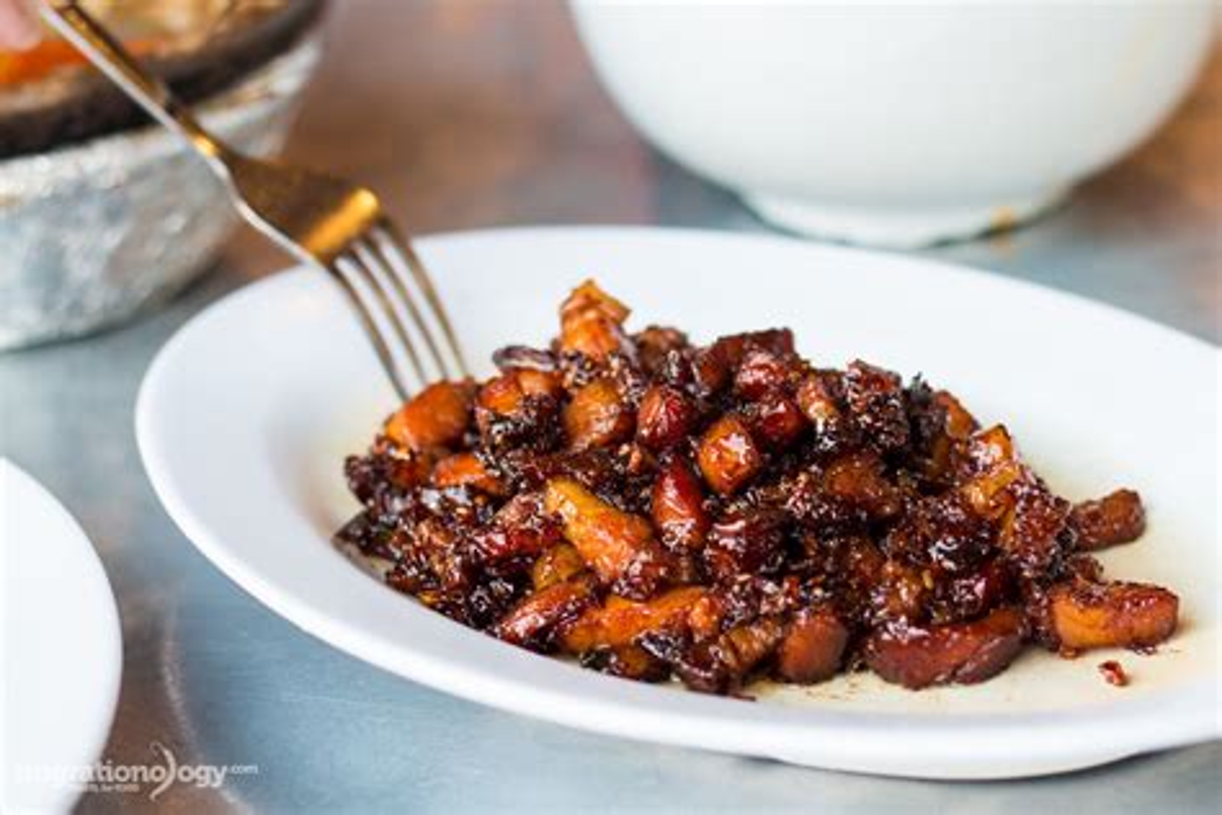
Of the braised pork dish near (733, 514) and the fork tine near (421, 282), which sits deeper in the scene?
Answer: fork tine
Can u tell how long the braised pork dish near (733, 514) is
I need it in meters. Digits only.
Answer: 0.168
